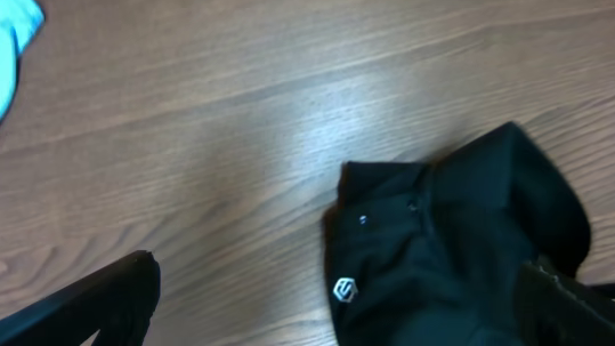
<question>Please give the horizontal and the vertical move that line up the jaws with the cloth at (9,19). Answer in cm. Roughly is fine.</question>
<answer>The offset is 28 cm left and 3 cm up.</answer>
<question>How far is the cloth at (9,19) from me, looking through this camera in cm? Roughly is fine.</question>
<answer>I'd say 31 cm.</answer>
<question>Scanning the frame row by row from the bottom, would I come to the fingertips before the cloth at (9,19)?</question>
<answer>Yes.</answer>
